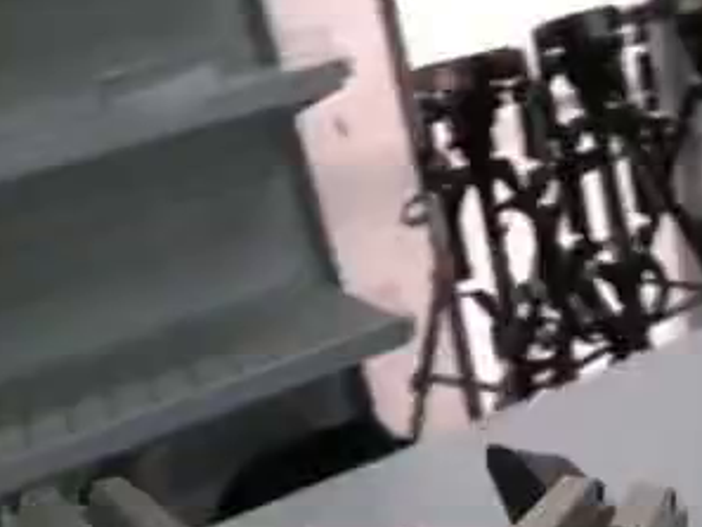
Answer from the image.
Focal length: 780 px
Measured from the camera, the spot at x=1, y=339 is 1203 mm away.
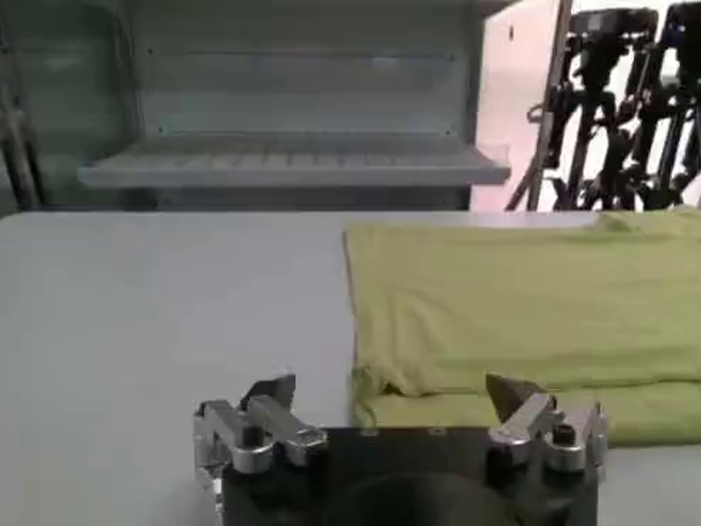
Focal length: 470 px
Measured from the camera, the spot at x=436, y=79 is 1251 mm away.
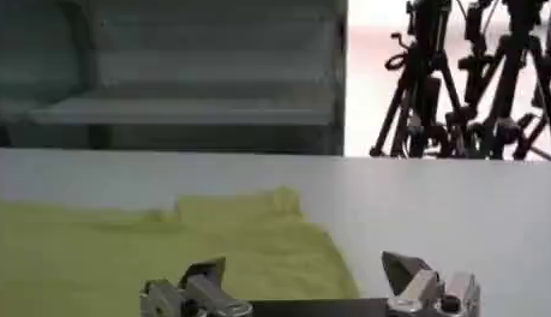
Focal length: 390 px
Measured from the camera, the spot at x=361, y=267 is 353 mm away.
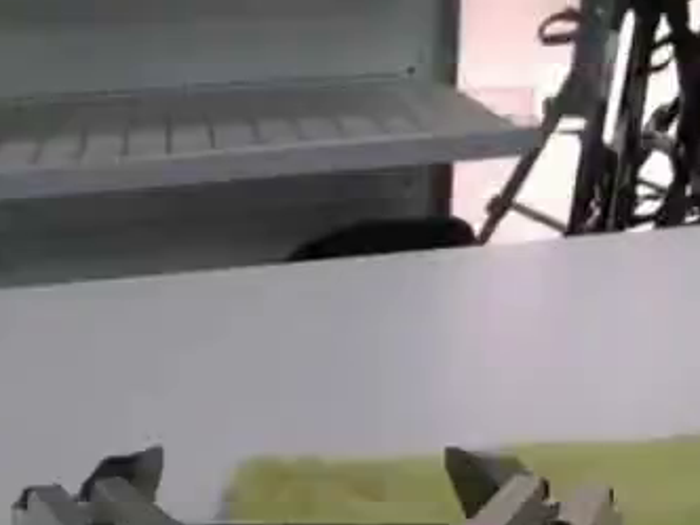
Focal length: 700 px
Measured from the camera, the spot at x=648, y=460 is 276 mm away.
